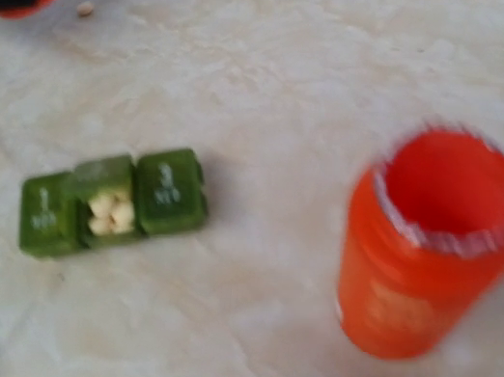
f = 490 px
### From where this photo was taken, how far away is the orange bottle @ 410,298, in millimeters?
Estimated at 136 millimeters.

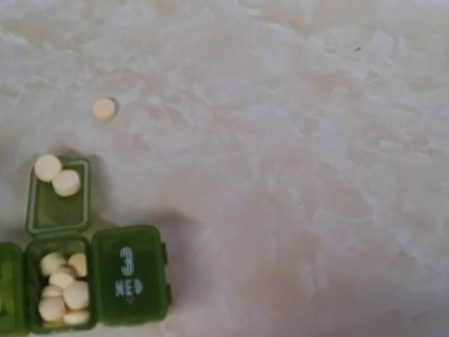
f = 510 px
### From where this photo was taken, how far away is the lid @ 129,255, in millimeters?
Estimated at 204 millimeters.

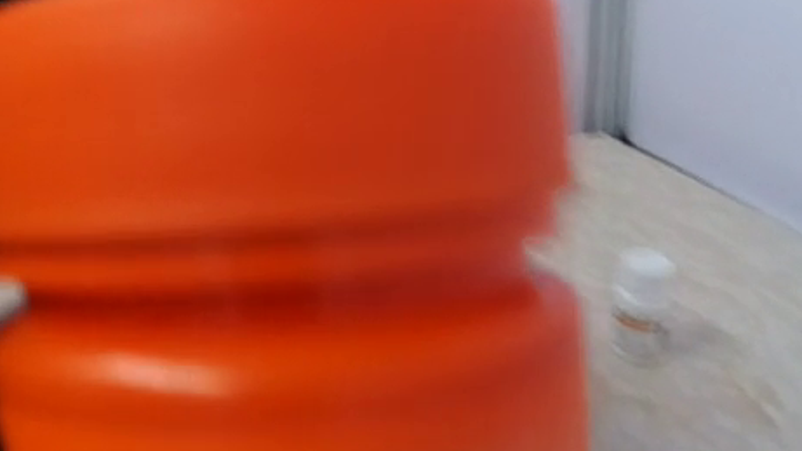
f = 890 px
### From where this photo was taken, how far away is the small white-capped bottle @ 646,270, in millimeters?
Estimated at 489 millimeters.

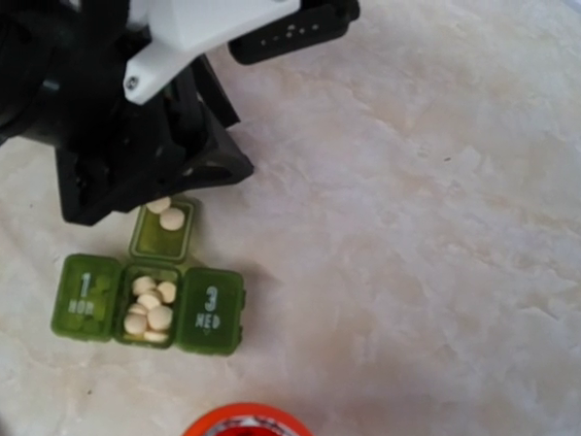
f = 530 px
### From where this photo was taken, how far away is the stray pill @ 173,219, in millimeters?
Estimated at 265 millimeters.

